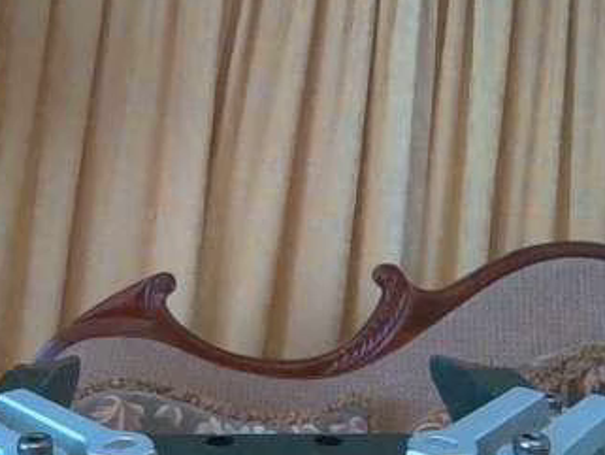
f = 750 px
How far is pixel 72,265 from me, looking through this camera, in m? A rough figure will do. 2.29 m
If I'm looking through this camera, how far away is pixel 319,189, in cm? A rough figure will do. 240 cm
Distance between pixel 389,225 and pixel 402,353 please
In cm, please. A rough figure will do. 60 cm
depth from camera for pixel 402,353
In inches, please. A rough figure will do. 74 in
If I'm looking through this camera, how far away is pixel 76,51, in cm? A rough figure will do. 228 cm
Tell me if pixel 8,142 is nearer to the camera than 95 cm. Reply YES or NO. NO
